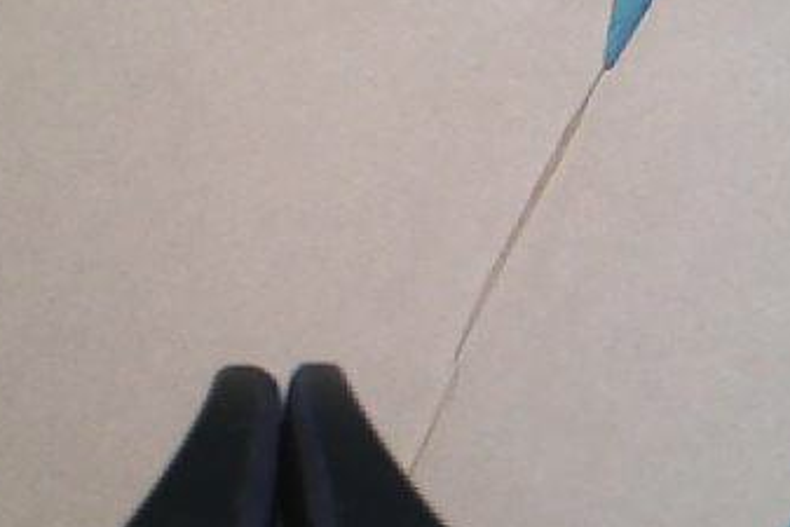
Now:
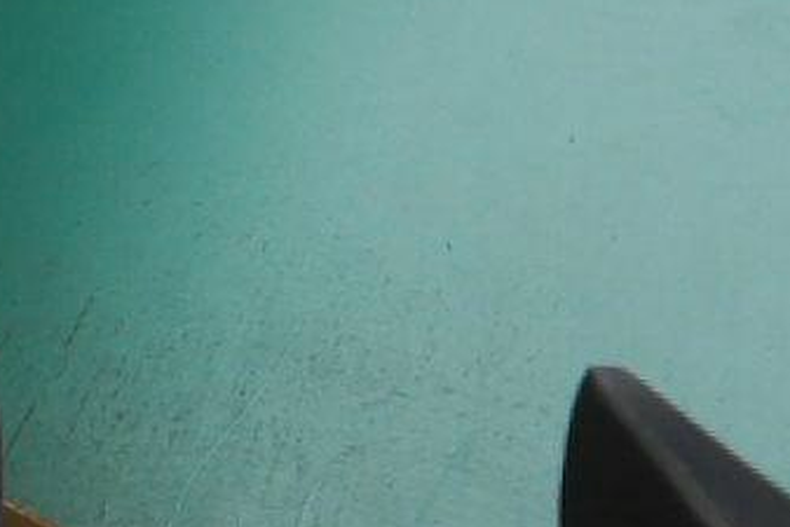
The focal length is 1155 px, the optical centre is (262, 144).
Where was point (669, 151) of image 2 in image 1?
out of view
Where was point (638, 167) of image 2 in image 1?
out of view
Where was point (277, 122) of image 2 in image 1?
out of view
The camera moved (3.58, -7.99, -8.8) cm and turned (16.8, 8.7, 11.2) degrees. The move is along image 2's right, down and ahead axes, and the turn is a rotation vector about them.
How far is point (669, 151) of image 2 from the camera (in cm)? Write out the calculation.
Same point in image 1: out of view, so can't triangulate
Estimated depth ≈ 56.6 cm
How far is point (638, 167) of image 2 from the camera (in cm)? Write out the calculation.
Same point in image 1: out of view, so can't triangulate
Estimated depth ≈ 56.0 cm
